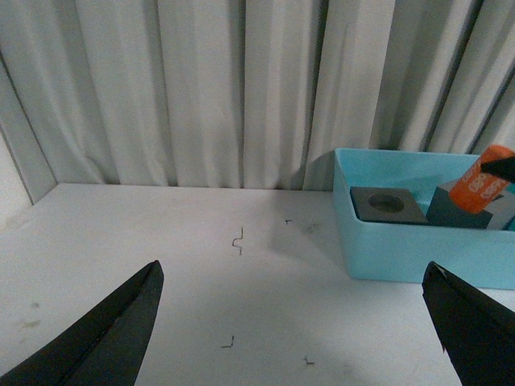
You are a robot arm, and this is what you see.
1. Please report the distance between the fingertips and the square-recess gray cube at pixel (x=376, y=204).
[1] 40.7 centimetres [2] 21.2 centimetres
[1]
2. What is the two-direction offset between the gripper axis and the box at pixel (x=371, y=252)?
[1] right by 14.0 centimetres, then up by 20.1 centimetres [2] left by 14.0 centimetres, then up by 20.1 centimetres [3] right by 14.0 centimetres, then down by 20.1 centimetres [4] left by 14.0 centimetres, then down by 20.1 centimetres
[3]
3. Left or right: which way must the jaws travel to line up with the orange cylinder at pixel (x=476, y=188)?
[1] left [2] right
[2]
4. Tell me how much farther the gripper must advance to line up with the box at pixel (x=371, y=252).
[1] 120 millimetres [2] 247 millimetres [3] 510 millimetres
[2]
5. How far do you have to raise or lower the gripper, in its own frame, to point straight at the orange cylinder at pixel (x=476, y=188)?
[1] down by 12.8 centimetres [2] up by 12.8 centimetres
[1]
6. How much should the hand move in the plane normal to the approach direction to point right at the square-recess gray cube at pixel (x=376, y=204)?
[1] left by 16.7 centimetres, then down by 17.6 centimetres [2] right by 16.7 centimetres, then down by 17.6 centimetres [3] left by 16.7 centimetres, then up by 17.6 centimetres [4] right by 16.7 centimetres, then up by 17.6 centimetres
[2]
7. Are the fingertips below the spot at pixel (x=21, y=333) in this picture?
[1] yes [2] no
[2]
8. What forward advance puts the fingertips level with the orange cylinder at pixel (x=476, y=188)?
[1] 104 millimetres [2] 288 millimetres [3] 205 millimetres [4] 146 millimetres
[2]
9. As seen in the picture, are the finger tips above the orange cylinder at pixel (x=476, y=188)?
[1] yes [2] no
[2]
